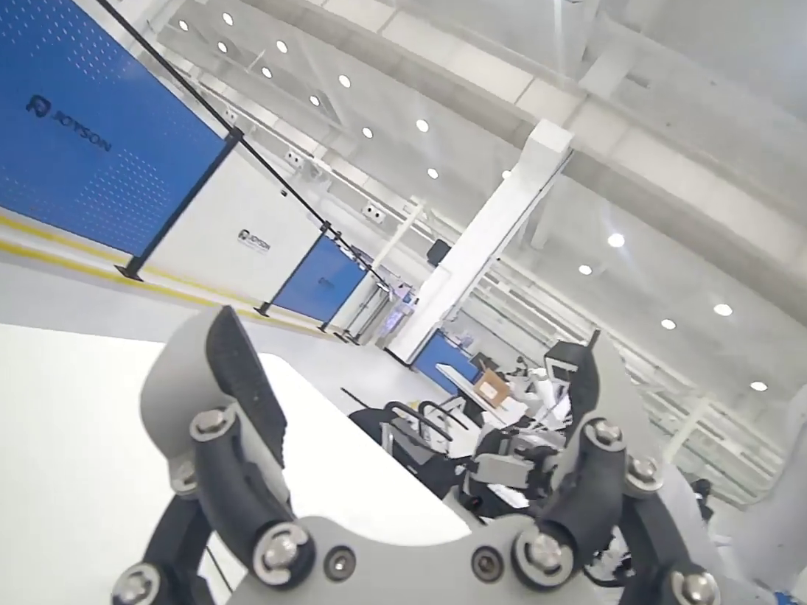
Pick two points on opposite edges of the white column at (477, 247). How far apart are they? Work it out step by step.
Real size ~ 307.8 cm
Edge pixels: (399, 357), (562, 129)
Apparent size = sqrt((562 - 399)**2 + (357 - 129)**2) = 280 px
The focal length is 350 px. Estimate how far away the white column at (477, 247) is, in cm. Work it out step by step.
Distance from the camera = focal length * real size / apparent size = 350 * 307.8 / 280 = 384.8 cm
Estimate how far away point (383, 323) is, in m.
5.59
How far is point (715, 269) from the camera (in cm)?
398.8
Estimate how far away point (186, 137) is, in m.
2.01
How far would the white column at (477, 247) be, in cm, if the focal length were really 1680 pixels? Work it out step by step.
Distance from the camera = focal length * real size / apparent size = 1680 * 307.8 / 280 = 1846.8 cm
